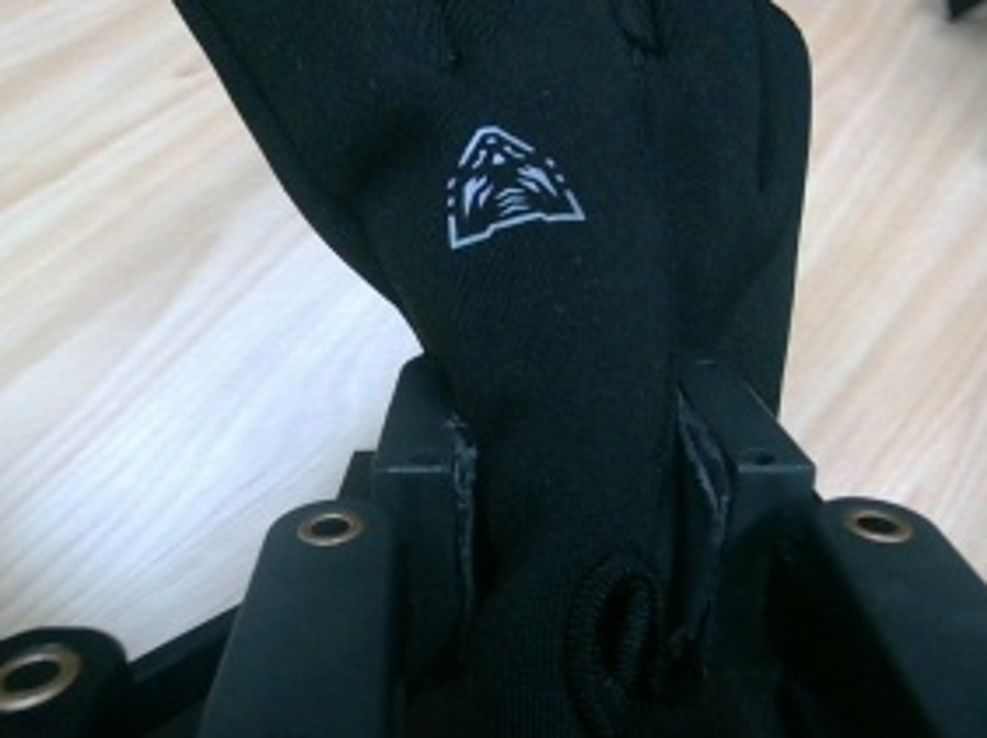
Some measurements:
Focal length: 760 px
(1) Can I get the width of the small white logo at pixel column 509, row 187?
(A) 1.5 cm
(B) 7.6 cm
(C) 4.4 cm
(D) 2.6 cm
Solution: (A)
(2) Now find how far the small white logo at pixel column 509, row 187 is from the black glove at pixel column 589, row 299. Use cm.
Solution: 1.8 cm
